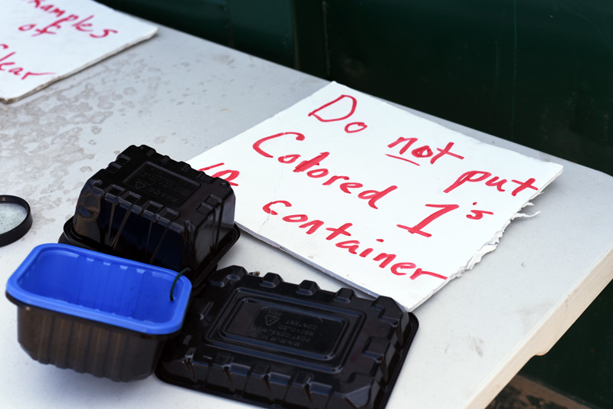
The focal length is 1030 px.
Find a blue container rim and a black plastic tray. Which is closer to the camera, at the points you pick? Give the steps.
Blue container rim: pixel (99, 314), depth ≈ 78.9 cm
Black plastic tray: pixel (155, 214), depth ≈ 87.1 cm
Comparison: 78.9 < 87.1
Closer to the camera: blue container rim
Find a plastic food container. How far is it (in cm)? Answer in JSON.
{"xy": [95, 310], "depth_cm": 79.1}
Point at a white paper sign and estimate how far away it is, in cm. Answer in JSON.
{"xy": [373, 190], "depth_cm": 99.9}
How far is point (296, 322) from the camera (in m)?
0.84
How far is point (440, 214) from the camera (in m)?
0.96
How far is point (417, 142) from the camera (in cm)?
106.4
